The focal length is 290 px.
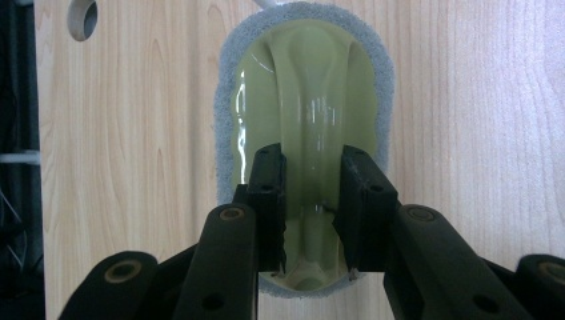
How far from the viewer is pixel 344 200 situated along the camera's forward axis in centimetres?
9.2

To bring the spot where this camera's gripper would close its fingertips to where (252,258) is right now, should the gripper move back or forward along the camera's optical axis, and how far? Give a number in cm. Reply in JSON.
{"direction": "back", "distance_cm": 5.4}

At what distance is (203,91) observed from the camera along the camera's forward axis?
0.24 m

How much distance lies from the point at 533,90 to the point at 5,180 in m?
1.86

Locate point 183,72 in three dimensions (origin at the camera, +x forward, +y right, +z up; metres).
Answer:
(0.248, -0.085, 0.075)

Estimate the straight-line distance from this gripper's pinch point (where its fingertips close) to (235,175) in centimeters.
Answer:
3.1

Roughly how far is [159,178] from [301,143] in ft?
0.68

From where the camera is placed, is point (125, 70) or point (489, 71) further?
point (125, 70)

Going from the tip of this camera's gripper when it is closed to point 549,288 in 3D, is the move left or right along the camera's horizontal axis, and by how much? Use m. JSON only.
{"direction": "right", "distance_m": 0.041}

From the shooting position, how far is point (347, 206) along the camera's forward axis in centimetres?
8.9

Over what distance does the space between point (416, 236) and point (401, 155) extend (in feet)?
0.41

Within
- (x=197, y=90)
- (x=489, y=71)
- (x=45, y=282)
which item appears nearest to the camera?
(x=489, y=71)

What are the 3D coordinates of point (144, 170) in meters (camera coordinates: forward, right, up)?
(0.270, -0.129, -0.009)

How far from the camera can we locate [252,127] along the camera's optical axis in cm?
11.3

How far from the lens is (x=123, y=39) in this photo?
0.907 ft

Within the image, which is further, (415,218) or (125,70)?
(125,70)

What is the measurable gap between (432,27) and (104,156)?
30.6 cm

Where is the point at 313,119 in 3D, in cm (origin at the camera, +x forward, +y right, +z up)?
(9.6, 1.0, 1.4)

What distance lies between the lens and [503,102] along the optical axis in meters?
0.16

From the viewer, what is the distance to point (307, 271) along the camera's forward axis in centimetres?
10.0

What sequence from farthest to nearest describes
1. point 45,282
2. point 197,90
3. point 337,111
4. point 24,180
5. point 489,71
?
point 24,180
point 45,282
point 197,90
point 489,71
point 337,111

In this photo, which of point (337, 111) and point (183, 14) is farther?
point (183, 14)

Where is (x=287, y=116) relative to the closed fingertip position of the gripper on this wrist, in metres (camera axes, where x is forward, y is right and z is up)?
(-0.017, -0.008, 0.022)

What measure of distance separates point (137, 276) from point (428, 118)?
172mm

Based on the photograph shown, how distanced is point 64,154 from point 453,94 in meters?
0.38

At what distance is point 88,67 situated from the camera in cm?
29.9

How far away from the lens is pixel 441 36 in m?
0.17
